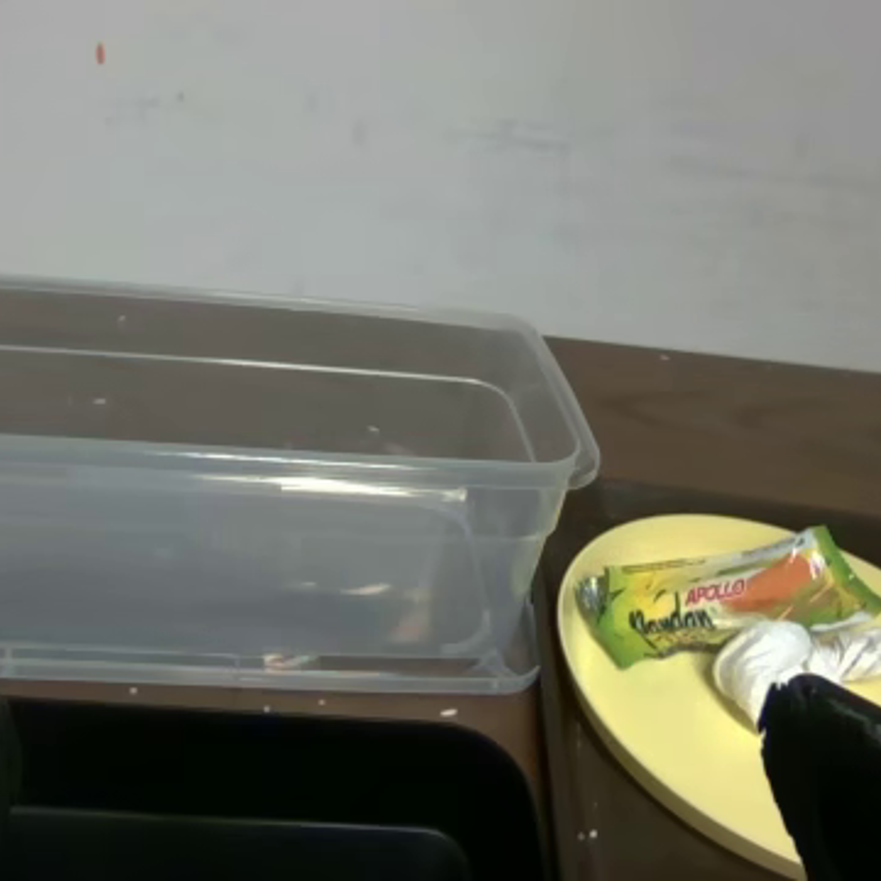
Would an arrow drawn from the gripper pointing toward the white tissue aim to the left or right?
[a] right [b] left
a
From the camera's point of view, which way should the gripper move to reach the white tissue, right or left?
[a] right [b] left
a
